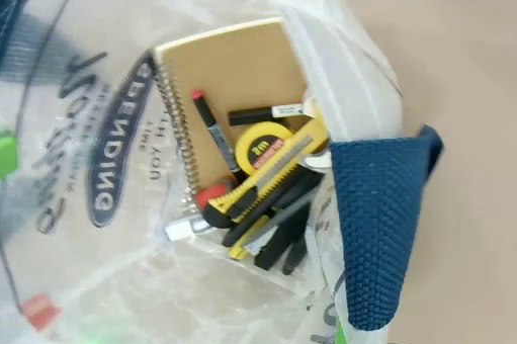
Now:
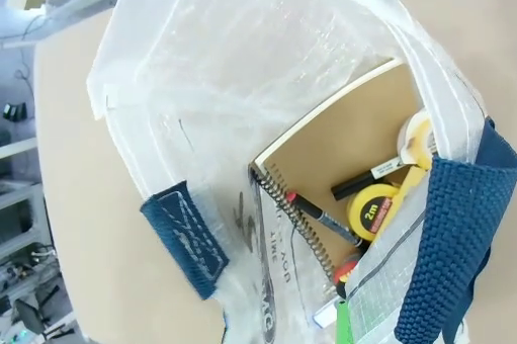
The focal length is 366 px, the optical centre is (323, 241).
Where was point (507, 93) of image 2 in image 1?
[431, 40]
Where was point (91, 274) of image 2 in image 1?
out of view
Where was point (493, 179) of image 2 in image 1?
moved
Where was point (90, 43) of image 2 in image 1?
out of view
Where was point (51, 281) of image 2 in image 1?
out of view
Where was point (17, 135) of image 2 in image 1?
out of view
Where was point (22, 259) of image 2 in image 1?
out of view
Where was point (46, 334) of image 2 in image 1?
out of view
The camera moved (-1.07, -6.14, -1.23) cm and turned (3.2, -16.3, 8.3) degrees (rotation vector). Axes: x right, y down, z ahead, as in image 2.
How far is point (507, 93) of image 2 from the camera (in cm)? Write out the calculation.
Same point in image 1: (431, 40)
Lens distortion: too large to triangulate
Estimated depth: about 29.9 cm
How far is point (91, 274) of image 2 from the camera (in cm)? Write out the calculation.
Same point in image 1: out of view, so can't triangulate
Estimated depth: about 55.9 cm
